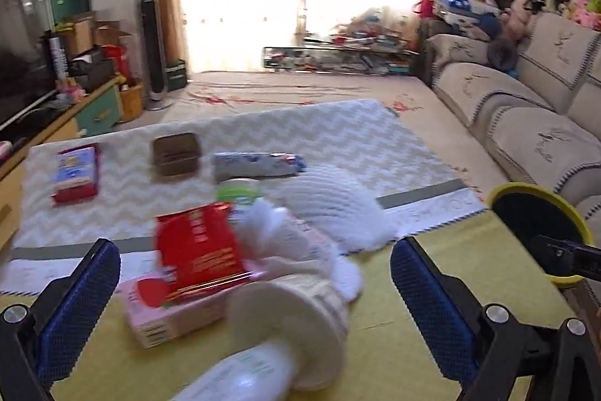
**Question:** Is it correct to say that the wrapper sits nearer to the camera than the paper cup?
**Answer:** no

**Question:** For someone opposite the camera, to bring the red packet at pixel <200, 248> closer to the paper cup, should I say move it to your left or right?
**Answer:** left

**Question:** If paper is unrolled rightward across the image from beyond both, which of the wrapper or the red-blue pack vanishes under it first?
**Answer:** the red-blue pack

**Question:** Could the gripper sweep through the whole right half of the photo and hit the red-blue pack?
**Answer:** no

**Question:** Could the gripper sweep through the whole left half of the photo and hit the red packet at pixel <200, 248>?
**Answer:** yes

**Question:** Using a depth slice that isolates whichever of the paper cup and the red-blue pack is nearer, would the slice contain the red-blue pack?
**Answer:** no

